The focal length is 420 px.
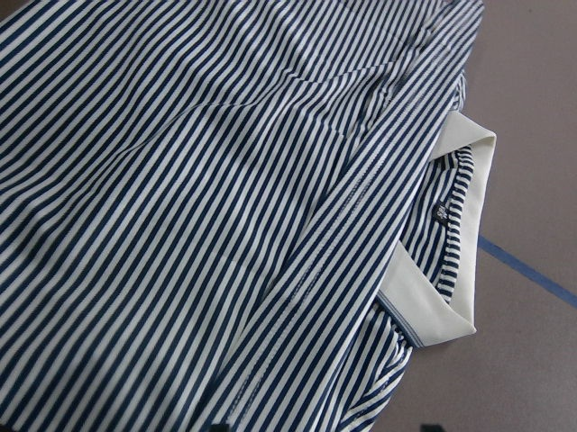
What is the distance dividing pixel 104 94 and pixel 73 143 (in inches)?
1.53

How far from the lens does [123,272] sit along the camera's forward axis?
0.219m

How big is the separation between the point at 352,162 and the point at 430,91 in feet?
0.342

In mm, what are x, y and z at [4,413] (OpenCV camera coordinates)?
(-124, 87, 180)

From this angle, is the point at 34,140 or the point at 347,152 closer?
the point at 34,140

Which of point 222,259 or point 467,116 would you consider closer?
point 222,259

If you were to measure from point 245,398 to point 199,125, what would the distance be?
16.3cm

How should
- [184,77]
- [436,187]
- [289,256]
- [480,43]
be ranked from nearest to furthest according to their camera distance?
1. [289,256]
2. [184,77]
3. [436,187]
4. [480,43]

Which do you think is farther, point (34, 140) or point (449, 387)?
point (449, 387)

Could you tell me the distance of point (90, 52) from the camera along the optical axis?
10.37 inches

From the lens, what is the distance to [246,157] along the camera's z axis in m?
0.271

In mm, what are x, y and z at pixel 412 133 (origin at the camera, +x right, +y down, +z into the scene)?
(92, -61, 311)

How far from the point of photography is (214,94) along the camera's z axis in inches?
11.05

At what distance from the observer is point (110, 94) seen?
25.8cm

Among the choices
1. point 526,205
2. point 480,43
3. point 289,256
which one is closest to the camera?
point 289,256

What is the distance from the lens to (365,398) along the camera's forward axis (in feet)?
0.765

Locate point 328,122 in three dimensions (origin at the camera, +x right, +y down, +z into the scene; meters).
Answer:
(0.028, -0.067, 0.301)

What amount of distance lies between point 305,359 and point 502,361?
14.2 cm

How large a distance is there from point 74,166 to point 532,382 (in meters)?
0.318

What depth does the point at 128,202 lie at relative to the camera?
0.760ft

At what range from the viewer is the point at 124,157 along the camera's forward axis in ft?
0.798

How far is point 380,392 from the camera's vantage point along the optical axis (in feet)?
0.776

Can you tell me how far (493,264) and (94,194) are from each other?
0.896ft
